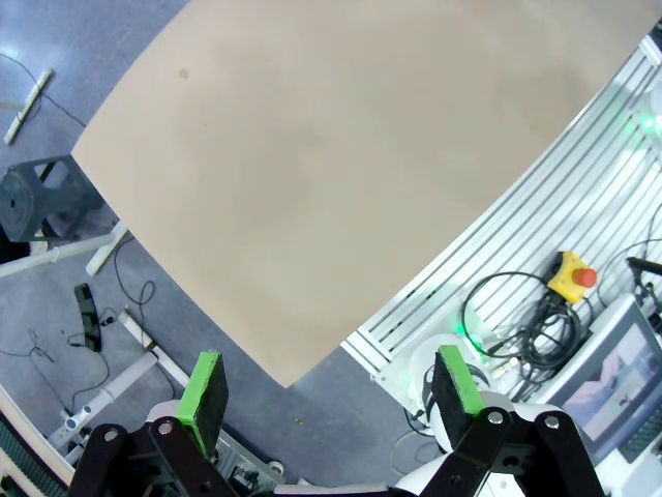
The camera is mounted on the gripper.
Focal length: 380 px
Pixel (187, 115) and pixel (84, 333): how much farther off is the second one in centimeters? Just the number. 107.3
Please compare the yellow stop button at pixel (571, 279) and pixel (58, 60) and say which is nearer to the camera. yellow stop button at pixel (571, 279)
Find the depth of pixel (274, 188). Use centimeters. Just the number. 55.8
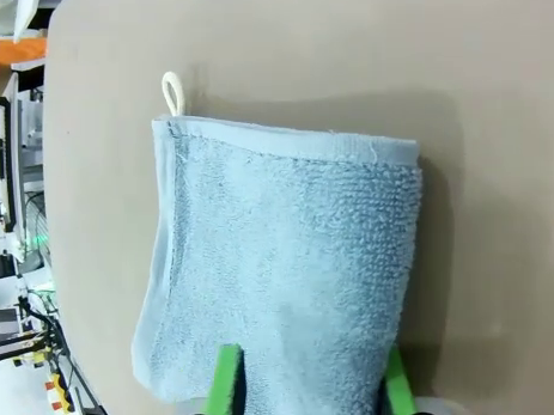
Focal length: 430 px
The light blue-grey towel at pixel (286, 257) and pixel (52, 300): how much farther off is the second one in centimeters? Just the number. 134.6
Please compare pixel (227, 245) and pixel (204, 69) and say which is nearer to the camera. pixel (227, 245)
Find the depth of pixel (77, 6). Use centimeters. Just the number. 45.9
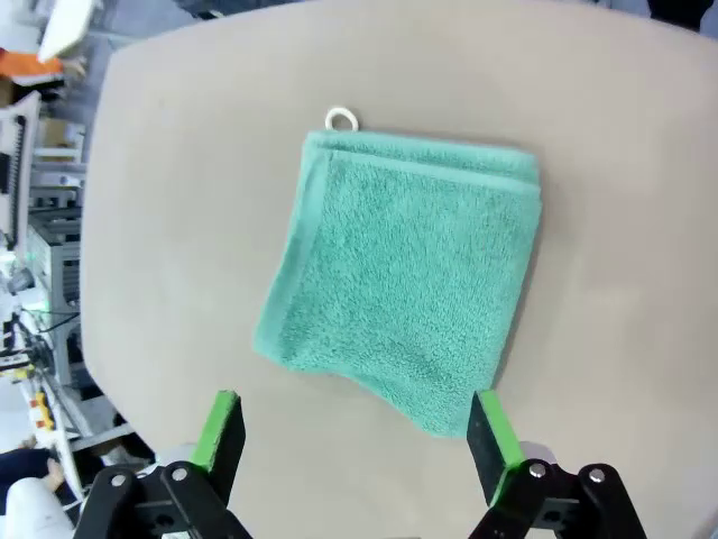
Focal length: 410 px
Pixel (561, 212) and the green towel at pixel (405, 276): how much farther off is the second one in centimeters? Just the number. 5.2
Please compare pixel (451, 104) and pixel (669, 386) and say which is nearer to the camera. pixel (669, 386)
Find the depth of pixel (478, 331). Use centimeters. Just the number. 24.8
